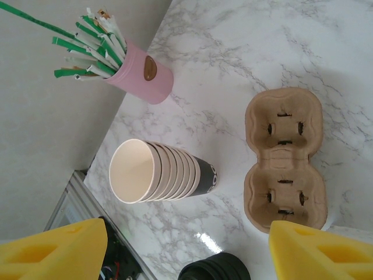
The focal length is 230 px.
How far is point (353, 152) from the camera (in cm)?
34.6
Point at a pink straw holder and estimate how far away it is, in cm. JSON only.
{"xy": [145, 79], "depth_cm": 52.0}
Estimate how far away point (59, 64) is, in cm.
58.3
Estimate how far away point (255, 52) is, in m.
0.47
